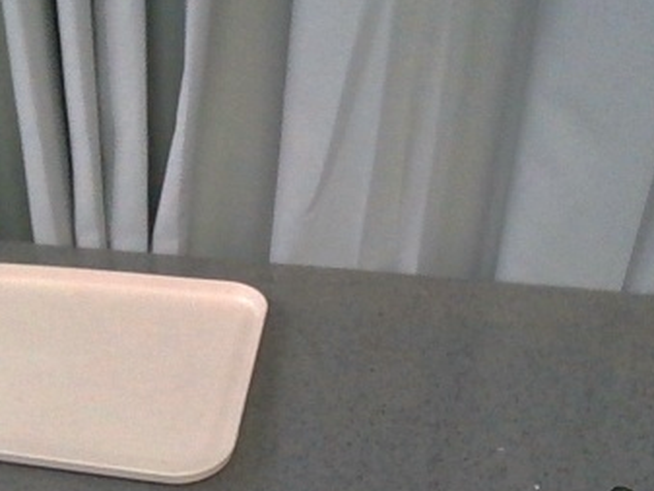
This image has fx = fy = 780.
From where this photo was taken, how far away is point 261,429? Report lengths in millimeters.
479
What distance is point 220,243 from the camera at? Report lengths in millimeters.
698
Is point 478,288 nearer to the point the photo was taken from than point 598,369? (Y/N)
N
Any idea how far point 220,243 is from point 6,383? Report lengths in millimeters.
253
Is distance camera to point 550,96 smaller than 1400 mm? (Y/N)
Y
